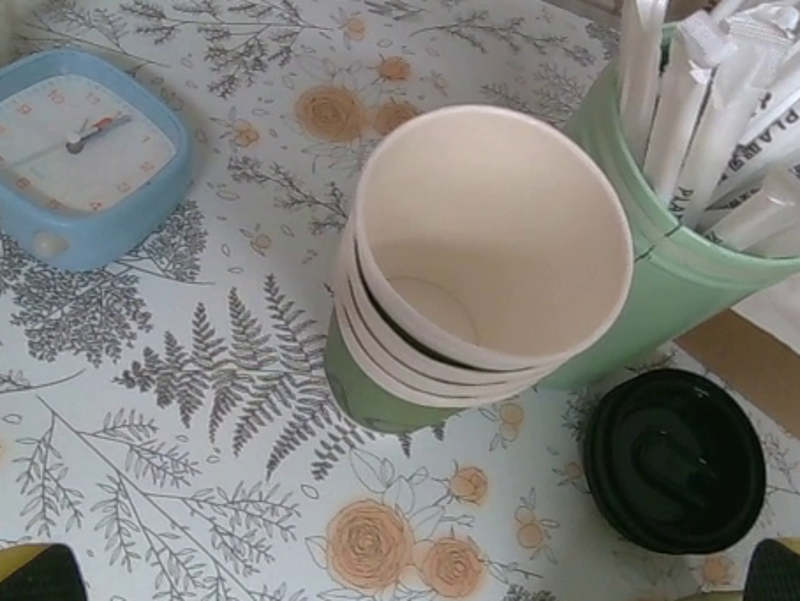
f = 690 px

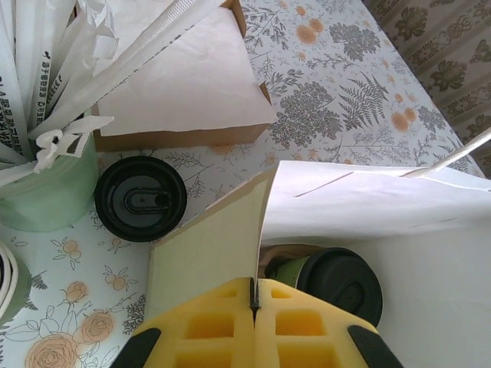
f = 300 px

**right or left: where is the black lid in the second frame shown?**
Left

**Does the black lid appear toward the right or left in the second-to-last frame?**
Right

